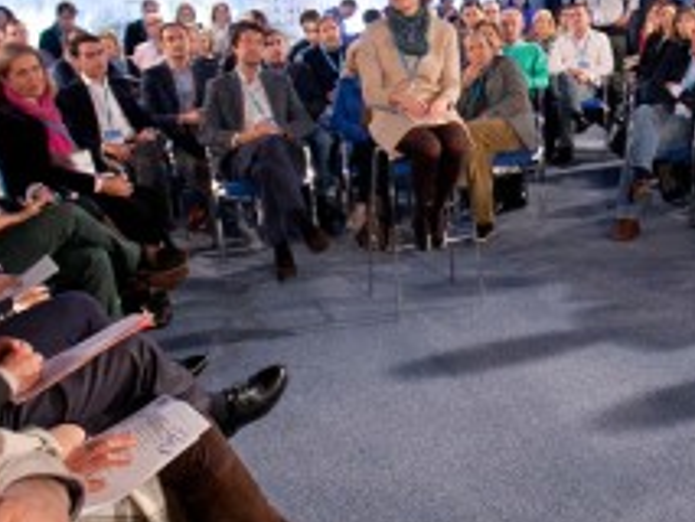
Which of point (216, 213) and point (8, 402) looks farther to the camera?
point (216, 213)

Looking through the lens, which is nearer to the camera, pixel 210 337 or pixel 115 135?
pixel 210 337

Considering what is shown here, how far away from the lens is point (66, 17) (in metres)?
10.2

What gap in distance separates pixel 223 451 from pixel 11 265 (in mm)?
2369

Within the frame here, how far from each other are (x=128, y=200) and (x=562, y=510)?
3.16m

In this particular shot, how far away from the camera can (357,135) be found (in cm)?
614

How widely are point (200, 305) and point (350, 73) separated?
59.1 inches

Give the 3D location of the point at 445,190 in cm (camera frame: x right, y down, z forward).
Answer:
(51, -36, 518)

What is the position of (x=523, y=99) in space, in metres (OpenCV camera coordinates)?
(0.99, -0.91, 5.62)

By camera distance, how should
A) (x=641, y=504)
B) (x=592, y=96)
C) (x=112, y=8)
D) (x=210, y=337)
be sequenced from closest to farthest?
(x=641, y=504) → (x=210, y=337) → (x=592, y=96) → (x=112, y=8)

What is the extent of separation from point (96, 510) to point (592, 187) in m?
5.76

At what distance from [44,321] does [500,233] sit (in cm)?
360

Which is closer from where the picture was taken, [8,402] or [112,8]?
[8,402]

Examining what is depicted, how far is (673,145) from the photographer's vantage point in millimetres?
6092

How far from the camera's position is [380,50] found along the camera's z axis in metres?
5.18

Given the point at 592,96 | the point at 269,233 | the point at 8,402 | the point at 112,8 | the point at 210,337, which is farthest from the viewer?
the point at 112,8

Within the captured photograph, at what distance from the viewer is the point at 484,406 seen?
3.73m

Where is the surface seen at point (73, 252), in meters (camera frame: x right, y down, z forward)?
(-1.09, -0.04, 4.67)

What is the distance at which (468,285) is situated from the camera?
522 cm

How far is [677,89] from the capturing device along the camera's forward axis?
6.09 metres

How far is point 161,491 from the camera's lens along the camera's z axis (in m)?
2.36

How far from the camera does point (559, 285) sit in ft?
16.6

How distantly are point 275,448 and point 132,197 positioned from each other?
2221 millimetres
